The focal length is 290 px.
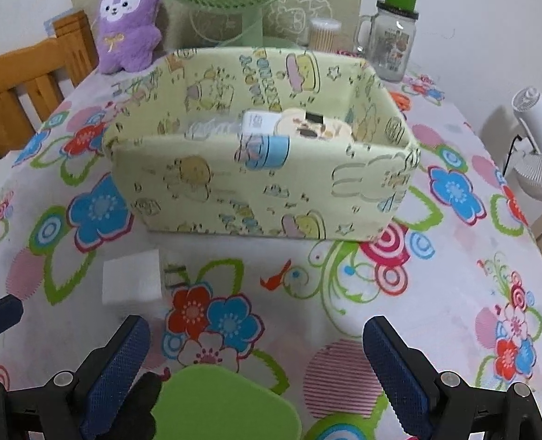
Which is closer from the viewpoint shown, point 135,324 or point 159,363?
point 135,324

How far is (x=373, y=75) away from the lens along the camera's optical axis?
0.715ft

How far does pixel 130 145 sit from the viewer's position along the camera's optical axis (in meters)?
0.14

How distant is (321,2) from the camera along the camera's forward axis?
1.422ft

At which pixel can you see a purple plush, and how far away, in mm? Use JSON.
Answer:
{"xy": [128, 16], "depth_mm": 358}

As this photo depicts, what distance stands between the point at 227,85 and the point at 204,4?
0.579ft

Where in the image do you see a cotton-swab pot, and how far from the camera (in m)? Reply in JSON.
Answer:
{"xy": [323, 33], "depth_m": 0.422}

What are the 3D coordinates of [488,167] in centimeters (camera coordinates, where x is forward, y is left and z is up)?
(31.2, -30.6, 8.0)

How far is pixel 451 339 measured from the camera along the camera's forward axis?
0.18 metres

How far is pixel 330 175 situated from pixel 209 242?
0.11 m

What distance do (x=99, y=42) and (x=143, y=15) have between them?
0.10m

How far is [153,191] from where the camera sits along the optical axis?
0.18 m

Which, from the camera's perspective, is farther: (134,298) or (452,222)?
(452,222)

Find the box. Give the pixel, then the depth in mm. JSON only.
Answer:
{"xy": [258, 187], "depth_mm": 171}

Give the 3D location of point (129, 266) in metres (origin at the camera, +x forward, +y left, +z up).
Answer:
(0.179, 0.098, -0.031)

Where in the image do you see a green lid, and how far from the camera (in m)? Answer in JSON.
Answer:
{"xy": [227, 430], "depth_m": 0.135}

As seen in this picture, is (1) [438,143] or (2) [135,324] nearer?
(2) [135,324]

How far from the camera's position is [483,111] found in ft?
1.92

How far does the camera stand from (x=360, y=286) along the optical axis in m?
0.20

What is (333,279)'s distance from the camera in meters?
0.21

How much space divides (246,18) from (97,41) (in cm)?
28.2

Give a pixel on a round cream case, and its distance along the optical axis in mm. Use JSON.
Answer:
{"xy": [312, 124], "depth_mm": 254}
